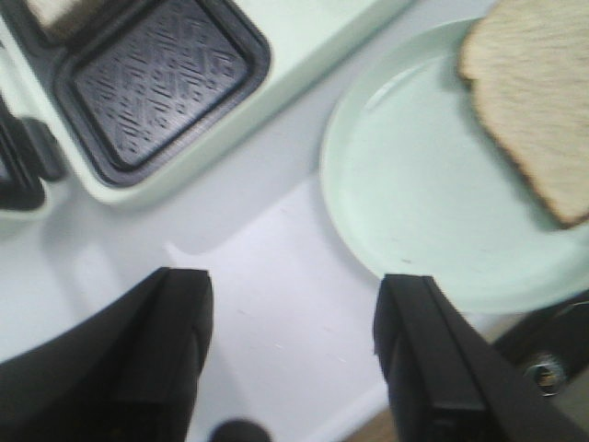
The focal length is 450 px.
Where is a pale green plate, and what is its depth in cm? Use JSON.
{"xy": [426, 198], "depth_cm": 28.8}
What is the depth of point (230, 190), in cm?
32.9
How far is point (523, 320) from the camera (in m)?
0.26
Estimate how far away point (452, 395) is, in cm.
7.3
